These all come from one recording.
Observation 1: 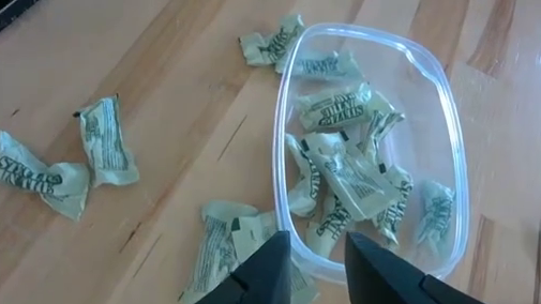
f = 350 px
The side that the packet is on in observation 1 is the right.
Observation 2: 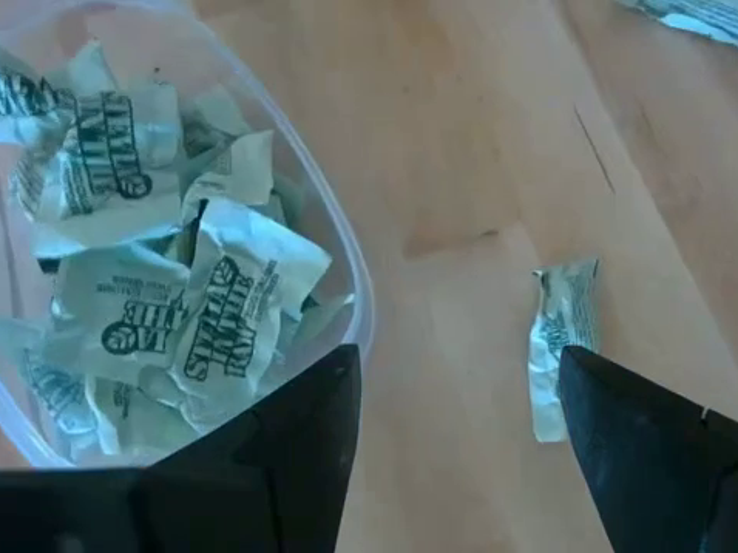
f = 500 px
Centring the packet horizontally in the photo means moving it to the right.
